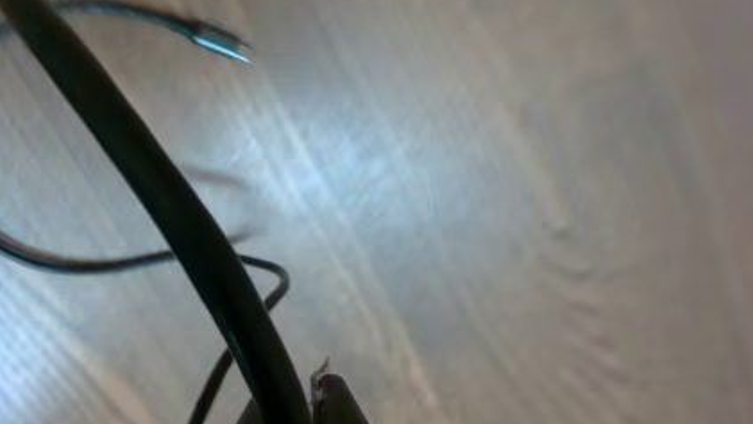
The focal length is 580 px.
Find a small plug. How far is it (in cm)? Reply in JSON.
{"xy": [211, 36], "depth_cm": 30.1}
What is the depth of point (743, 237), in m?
0.392
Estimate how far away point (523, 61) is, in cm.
33.3
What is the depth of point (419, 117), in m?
0.331
